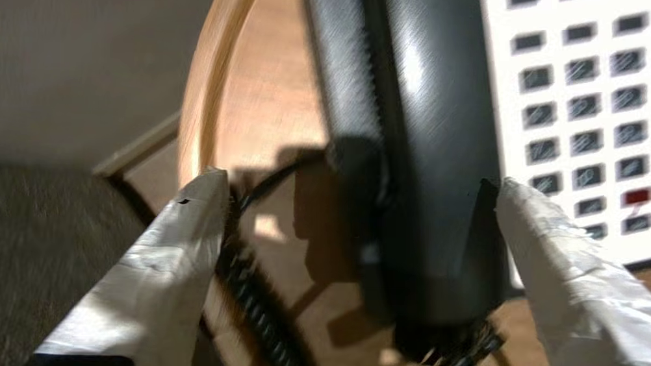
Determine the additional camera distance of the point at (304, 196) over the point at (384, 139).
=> Something like 3.5 centimetres.
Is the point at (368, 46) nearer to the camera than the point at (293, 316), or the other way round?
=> The point at (368, 46) is in front.
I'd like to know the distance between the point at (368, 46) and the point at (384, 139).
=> It's about 3.9 centimetres.
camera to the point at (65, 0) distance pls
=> I'd say 30.7 centimetres.
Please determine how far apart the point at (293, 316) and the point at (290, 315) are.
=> Around 0.2 centimetres, point to point.
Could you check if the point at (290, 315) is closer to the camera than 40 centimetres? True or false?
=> true
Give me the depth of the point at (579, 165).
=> Somewhere near 18.0 centimetres.
